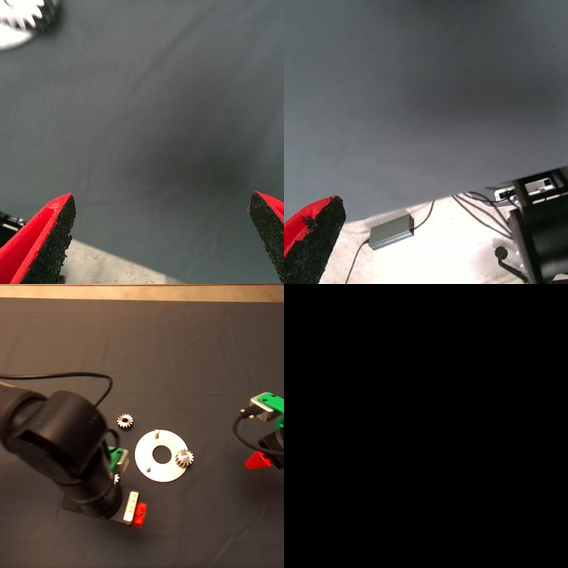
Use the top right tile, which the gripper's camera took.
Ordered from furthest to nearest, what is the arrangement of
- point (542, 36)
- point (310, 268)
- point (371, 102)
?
point (371, 102)
point (542, 36)
point (310, 268)

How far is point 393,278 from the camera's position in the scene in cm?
184.9

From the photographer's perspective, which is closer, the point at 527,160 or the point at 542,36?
the point at 542,36

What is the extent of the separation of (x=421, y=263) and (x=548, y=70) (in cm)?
173.6

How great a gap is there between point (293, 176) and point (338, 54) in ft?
0.303

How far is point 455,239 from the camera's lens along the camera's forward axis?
165.6 centimetres

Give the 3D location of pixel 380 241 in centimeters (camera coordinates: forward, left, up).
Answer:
(153.5, 20.9, -46.7)

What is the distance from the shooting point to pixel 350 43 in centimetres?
17.1

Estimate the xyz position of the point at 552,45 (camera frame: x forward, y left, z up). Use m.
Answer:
(0.171, -0.071, 0.055)

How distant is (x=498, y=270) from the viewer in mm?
1829

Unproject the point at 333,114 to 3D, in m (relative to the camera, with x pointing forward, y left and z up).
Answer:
(0.195, 0.053, 0.016)

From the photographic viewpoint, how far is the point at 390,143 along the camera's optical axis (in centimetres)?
20.8

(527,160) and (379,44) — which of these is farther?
(527,160)

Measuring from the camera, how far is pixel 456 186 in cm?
23.0

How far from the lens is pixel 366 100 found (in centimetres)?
19.0

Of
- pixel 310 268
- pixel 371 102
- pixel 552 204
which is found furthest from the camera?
pixel 552 204

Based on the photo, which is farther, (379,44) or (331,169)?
(331,169)

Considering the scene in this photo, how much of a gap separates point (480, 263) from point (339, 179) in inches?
68.19

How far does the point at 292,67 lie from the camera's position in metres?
0.179

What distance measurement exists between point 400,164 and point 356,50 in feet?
0.260

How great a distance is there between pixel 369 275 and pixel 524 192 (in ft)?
4.800

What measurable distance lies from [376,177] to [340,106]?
0.056 metres

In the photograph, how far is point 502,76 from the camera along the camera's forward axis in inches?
7.14
